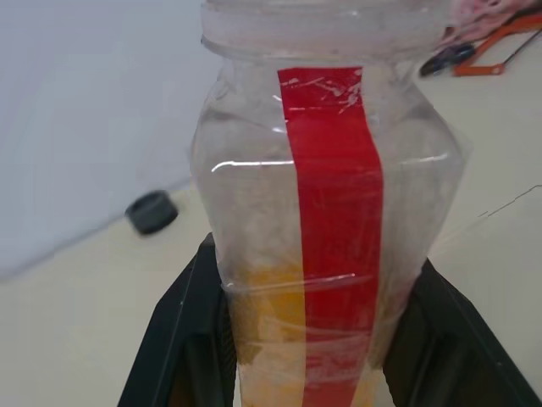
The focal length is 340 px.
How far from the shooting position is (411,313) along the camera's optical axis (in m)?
0.06

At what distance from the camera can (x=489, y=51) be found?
1.775 ft

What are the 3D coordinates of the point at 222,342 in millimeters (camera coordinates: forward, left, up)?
(63, 9, -26)

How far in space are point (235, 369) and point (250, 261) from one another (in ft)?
0.09

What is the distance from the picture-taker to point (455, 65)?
1.690 feet

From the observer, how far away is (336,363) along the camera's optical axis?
0.07 meters

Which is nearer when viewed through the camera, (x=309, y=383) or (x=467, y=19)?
(x=309, y=383)

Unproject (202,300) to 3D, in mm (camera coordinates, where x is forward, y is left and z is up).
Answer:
(63, 13, -18)

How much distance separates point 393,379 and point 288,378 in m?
0.02

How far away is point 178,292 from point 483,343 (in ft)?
0.19

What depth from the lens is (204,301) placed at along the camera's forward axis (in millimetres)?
63

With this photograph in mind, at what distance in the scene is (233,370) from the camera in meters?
0.07

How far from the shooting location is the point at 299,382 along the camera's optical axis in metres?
0.07

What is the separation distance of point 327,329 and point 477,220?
247mm

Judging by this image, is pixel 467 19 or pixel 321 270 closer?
pixel 321 270

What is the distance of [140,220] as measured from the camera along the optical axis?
45.6 centimetres

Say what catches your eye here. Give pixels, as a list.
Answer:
- bottle (329, 229)
